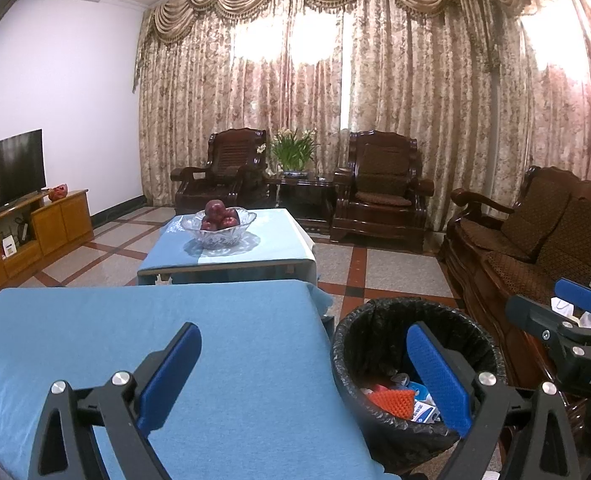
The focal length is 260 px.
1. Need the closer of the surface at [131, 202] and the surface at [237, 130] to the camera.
The surface at [237, 130] is the nearer one.
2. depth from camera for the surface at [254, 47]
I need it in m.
The camera is 2.4 meters from the surface at [254, 47].
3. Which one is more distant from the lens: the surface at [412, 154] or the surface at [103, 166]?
The surface at [103, 166] is deeper.
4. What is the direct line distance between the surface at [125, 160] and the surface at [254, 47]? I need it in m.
2.4 meters or so.
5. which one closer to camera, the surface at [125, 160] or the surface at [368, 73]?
Closer: the surface at [368, 73]
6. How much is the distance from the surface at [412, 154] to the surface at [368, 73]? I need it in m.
Best guess: 1.0 meters.
